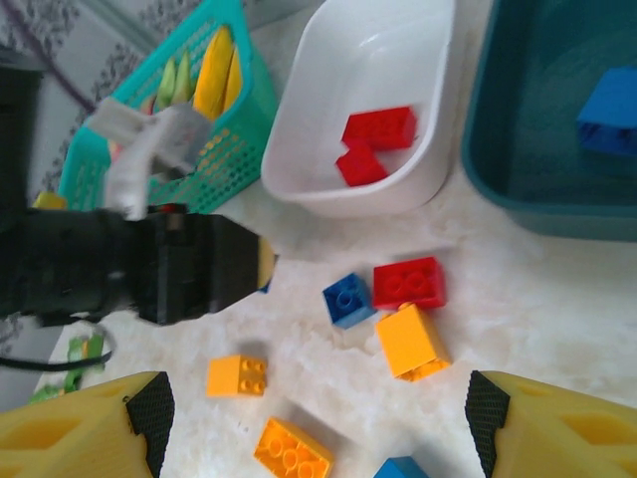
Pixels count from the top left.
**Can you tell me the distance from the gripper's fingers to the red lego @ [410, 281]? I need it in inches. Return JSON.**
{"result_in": 7.8}

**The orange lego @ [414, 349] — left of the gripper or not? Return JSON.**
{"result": false}

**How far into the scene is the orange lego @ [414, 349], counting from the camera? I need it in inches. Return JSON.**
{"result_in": 9.7}

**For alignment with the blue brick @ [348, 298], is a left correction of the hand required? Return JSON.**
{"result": false}

